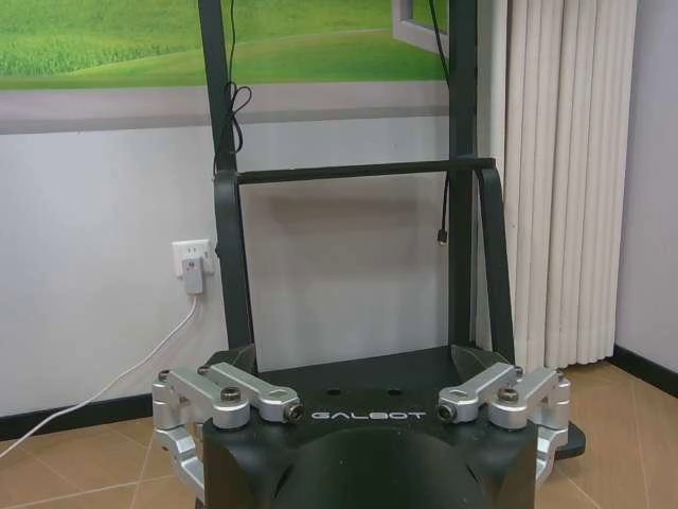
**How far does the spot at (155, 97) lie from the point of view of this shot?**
The camera is 88.9 centimeters from the spot at (155, 97).

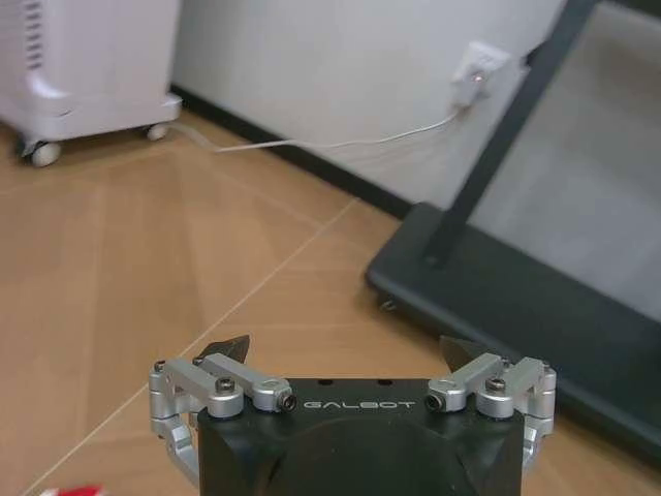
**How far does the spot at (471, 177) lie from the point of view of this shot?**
The camera is 66.1 centimeters from the spot at (471, 177).

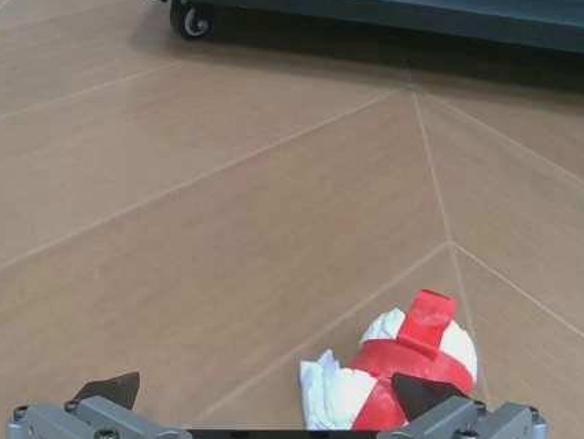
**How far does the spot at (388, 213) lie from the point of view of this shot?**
The camera is 36.4 centimeters from the spot at (388, 213).

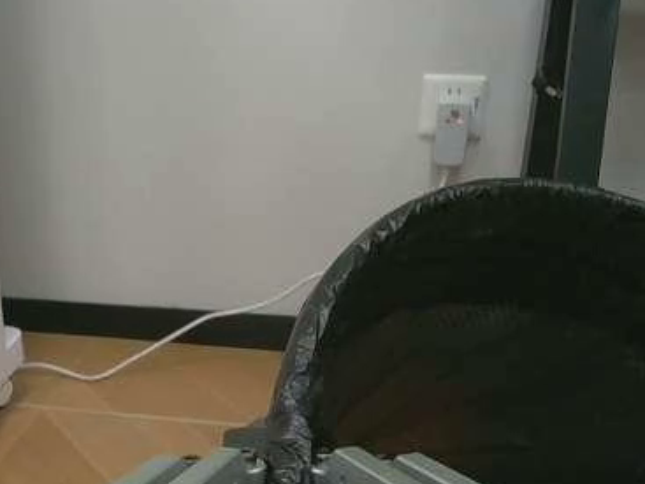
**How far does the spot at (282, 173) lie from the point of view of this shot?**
The camera is 104.1 centimeters from the spot at (282, 173).

